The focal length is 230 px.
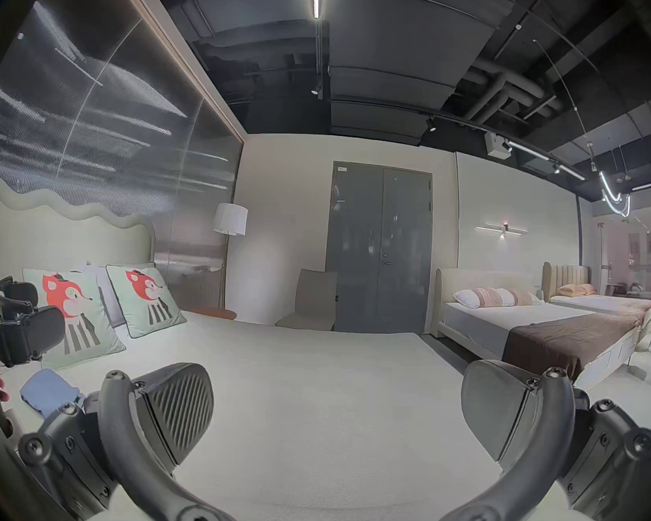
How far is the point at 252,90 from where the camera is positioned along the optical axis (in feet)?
9.86

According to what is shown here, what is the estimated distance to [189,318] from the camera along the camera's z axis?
50.19 inches

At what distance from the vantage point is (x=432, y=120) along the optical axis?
6.800ft

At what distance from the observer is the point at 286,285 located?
2904 mm

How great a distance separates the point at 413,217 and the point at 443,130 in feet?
5.45

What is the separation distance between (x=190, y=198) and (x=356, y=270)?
84.89 inches

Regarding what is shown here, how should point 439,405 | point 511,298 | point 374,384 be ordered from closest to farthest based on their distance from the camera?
point 439,405 < point 374,384 < point 511,298

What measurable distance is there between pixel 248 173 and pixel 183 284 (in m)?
1.79

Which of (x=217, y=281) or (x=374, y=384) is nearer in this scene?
(x=374, y=384)

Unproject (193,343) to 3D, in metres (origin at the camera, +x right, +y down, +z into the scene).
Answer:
(-0.633, 0.393, 0.920)

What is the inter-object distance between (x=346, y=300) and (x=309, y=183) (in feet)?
5.36

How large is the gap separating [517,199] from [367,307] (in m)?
3.18

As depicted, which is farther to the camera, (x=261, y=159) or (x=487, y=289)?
(x=261, y=159)

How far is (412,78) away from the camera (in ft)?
5.37

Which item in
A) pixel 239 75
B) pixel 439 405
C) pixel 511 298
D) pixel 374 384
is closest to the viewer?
pixel 439 405

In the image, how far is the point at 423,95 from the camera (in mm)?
1857

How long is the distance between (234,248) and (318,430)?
2775 mm

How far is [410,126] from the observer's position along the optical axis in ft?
8.21

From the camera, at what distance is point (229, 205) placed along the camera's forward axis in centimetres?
216.1

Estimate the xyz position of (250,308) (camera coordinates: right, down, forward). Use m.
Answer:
(-1.003, 0.640, 2.877)

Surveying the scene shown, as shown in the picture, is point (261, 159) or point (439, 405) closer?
point (439, 405)

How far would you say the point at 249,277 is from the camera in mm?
2892

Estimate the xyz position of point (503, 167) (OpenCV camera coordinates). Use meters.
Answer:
(3.052, -1.609, 2.862)
